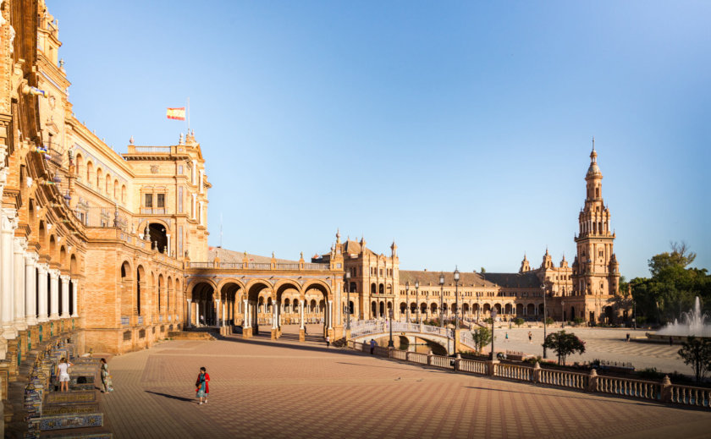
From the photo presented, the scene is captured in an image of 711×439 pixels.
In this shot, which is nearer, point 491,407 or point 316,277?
point 491,407

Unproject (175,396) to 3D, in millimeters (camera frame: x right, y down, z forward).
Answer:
(-6707, 6597, 20625)

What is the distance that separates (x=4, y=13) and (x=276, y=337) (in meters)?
44.8

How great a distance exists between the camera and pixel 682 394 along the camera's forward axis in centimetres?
2159

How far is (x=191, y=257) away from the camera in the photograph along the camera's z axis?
193ft

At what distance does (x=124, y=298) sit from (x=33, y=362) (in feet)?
60.8

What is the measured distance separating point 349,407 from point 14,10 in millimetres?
14960

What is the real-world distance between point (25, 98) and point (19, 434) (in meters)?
8.18

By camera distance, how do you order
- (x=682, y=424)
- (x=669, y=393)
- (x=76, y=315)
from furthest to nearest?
(x=76, y=315) → (x=669, y=393) → (x=682, y=424)

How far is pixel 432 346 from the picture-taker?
5991 cm

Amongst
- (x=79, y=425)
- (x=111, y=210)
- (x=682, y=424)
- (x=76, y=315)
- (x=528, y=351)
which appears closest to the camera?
(x=79, y=425)

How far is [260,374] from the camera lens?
27359 mm

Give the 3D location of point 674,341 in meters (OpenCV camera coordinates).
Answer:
(42.64, 16.31, 74.00)

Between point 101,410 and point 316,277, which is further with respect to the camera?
point 316,277

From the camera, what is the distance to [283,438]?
1441 centimetres

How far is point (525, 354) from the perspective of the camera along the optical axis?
50156mm

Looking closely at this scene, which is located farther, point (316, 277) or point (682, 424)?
point (316, 277)

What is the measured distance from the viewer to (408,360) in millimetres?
35156

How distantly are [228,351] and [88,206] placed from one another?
16.1m

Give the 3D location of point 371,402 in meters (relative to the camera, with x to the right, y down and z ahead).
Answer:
(0.56, 6.56, 19.86)

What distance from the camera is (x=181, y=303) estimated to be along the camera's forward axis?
53.5m

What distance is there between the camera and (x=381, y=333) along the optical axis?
166 feet

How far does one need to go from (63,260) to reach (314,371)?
1364 cm
